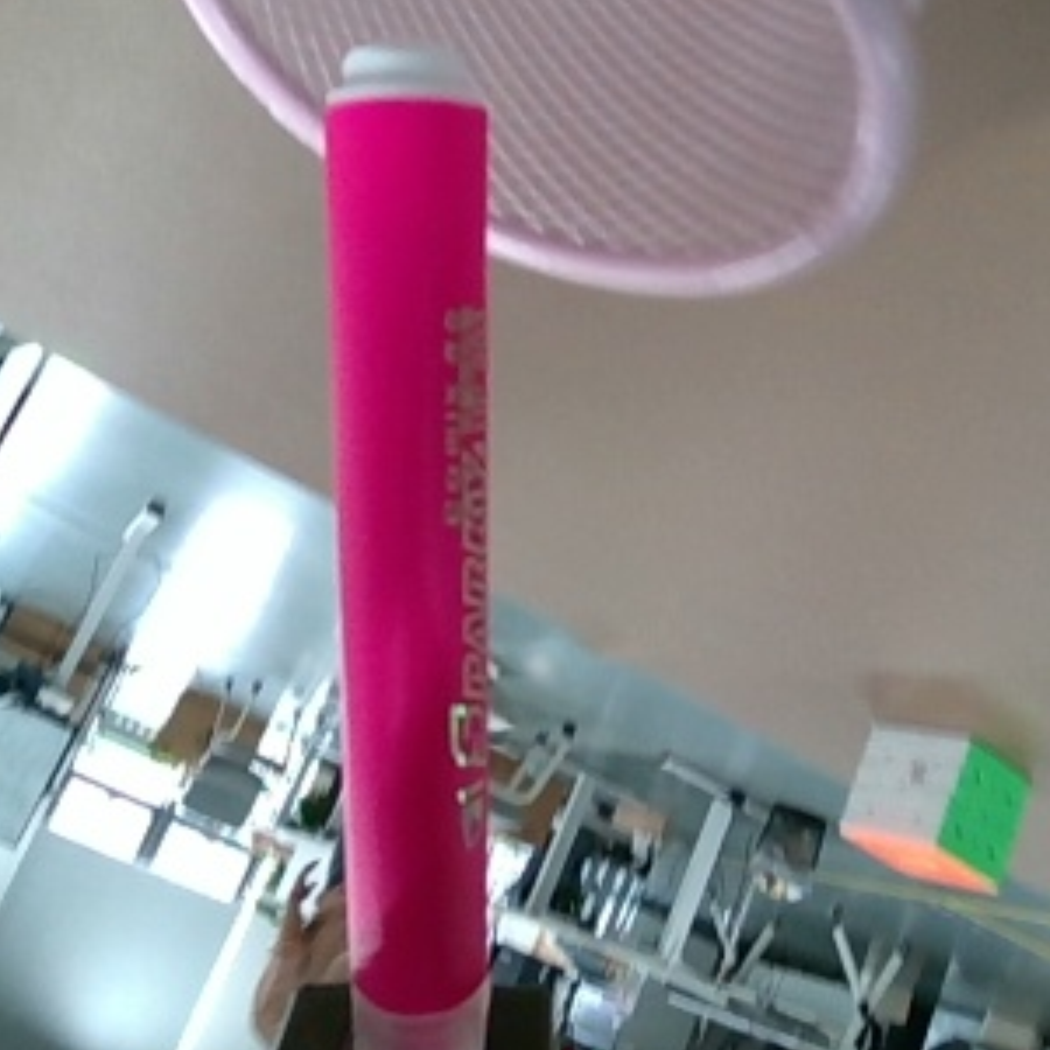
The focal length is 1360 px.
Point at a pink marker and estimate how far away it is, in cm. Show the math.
Position in the image: (414, 575)
Opposite edges: (341, 675), (488, 675)
Size in pixels = 488 - 341 = 147 px
Physical size: about 1.4 cm
Depth = focal length * physical size / size in pixels = 1360 * 1.4 / 147 = 13.0 cm
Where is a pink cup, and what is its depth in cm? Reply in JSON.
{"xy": [775, 222], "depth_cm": 17.5}
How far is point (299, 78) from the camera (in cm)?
17.1
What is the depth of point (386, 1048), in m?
0.136
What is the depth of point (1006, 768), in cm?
67.8
